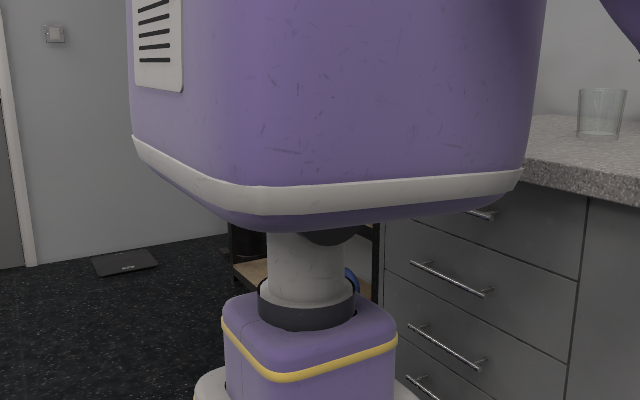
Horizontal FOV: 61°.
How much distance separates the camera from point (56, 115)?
2803 millimetres

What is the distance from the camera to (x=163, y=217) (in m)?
3.205

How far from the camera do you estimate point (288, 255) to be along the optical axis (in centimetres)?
64.9

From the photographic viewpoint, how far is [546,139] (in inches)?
40.05

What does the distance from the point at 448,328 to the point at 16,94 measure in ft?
8.225

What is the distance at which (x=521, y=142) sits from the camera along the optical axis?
551mm

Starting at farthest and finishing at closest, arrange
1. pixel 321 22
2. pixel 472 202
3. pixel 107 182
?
1. pixel 107 182
2. pixel 472 202
3. pixel 321 22

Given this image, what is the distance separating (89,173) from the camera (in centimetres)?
294.4

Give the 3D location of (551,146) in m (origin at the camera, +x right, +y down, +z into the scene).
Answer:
(0.400, -0.092, 0.935)

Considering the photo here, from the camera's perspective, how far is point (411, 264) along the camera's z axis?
111.3cm

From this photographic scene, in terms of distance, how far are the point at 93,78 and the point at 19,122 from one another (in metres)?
0.425

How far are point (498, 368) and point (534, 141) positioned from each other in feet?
1.389

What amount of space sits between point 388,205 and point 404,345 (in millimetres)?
840

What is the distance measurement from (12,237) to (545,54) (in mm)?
2661

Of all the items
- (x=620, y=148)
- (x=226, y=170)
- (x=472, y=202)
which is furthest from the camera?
(x=620, y=148)

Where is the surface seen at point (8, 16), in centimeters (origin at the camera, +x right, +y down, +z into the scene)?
(-150.1, -88.4, 260.7)

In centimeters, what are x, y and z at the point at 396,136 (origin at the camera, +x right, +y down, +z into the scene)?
(6.5, -5.4, 46.3)

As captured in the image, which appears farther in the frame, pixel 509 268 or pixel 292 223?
pixel 509 268

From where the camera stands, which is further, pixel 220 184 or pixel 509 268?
pixel 509 268

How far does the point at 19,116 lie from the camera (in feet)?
8.923

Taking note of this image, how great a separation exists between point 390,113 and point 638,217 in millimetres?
479

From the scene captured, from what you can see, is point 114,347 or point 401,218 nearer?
point 401,218

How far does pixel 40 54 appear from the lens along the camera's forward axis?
2709 millimetres
